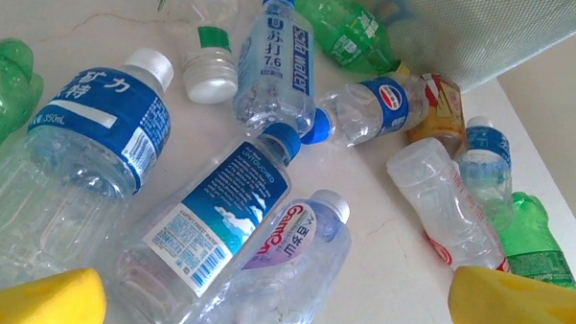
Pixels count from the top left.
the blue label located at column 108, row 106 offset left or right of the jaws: Left: 0.08 meters
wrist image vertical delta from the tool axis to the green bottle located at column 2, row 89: Up: 0.02 meters
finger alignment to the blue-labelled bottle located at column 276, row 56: Right: 0.00 meters, up: 0.01 meters
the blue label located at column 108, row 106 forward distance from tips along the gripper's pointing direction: 0.11 meters
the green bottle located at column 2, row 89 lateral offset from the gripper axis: Left: 0.13 meters
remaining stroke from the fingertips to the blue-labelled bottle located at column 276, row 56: 0.22 meters
